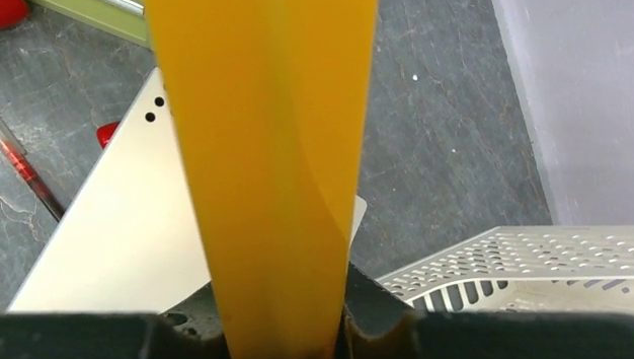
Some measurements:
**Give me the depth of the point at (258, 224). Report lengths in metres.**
approx. 0.064 m

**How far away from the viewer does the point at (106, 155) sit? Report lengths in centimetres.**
approx. 33.1 cm

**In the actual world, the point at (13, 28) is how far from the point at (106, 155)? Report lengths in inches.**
approx. 6.1 in

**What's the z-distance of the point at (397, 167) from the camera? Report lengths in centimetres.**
approx. 49.8 cm

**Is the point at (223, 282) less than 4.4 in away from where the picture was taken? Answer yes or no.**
yes

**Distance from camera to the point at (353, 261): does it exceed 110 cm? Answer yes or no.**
no

